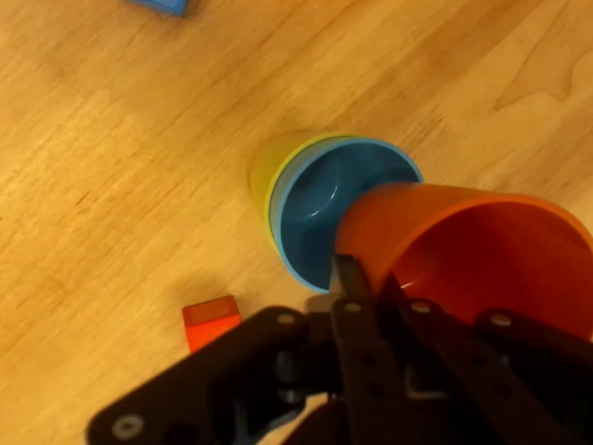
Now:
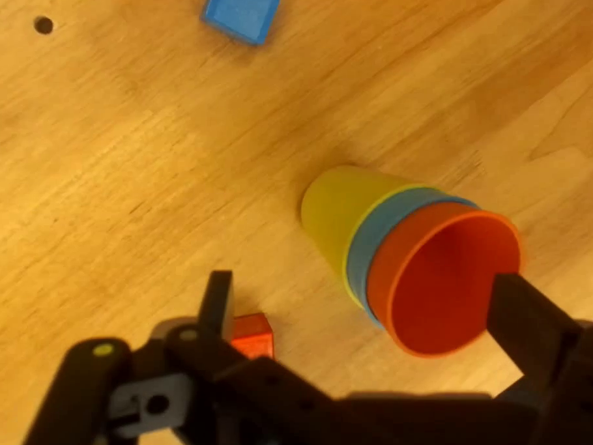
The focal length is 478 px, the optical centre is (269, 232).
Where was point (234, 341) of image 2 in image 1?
[199, 326]
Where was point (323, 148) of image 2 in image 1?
[271, 118]
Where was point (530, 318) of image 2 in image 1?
on the gripper
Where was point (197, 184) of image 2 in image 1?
[143, 168]
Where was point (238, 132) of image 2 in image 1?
[177, 110]
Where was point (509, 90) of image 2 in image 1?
[463, 37]
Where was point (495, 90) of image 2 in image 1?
[448, 39]
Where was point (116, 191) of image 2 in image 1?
[59, 183]
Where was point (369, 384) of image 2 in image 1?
hidden
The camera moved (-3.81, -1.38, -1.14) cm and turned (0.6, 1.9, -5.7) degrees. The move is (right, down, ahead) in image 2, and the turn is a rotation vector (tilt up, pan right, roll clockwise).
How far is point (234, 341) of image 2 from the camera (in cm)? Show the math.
Same point in image 1: (199, 326)
Lens distortion: small
Without the rotation = (199, 326) rotated by (-0.6, -1.9, 5.7) degrees = (173, 323)
Shift in x = 173 - 234 = -61 px
Pixels from centre = 173 - 269 = -96 px
Depth = (focal length · move right - pixels from centre · move ahead) / shift = (478 · (-3.81) - (-96) · (-1.14)) / (-61) = (-1821.18 - 109.44) / (-61) = -1930.62 / (-61) = 31.6 cm
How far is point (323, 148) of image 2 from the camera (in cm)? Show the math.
Same point in image 1: (271, 118)
Lens distortion: small
Without the rotation = (271, 118) rotated by (-0.6, -1.9, 5.7) degrees = (266, 123)
Shift in x = 266 - 323 = -57 px
Pixels from centre = 266 - 269 = -3 px
Depth = (focal length · move right - pixels from centre · move ahead) / shift = (478 · (-3.81) - (-3) · (-1.14)) / (-57) = (-1821.18 - 3.42) / (-57) = -1824.6 / (-57) = 32.0 cm
